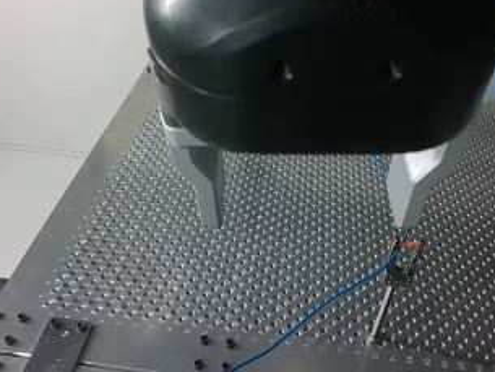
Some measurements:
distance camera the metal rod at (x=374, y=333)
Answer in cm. 58.0 cm.
